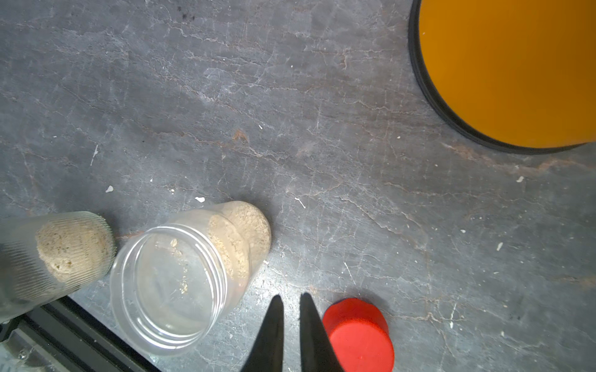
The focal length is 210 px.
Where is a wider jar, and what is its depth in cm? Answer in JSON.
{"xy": [185, 269], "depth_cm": 11.9}
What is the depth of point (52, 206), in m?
0.261
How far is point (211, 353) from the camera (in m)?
0.240
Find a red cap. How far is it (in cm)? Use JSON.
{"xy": [354, 323], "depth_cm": 19.6}
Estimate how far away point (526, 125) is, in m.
0.194
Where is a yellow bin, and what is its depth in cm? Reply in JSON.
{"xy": [503, 57], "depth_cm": 19.7}
